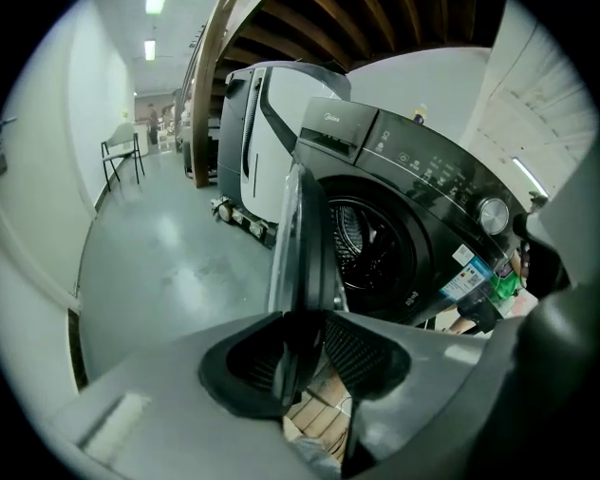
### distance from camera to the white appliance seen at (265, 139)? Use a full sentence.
From where the picture was taken, the white appliance seen at (265, 139) is about 0.558 m away.

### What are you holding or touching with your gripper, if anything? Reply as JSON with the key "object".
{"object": "washing machine door"}

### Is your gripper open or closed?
My gripper looks closed on the edge of something.

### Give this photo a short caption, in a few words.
Robot gripper at a washing machine

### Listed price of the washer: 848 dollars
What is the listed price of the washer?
The washer is listed at 848 dollars.

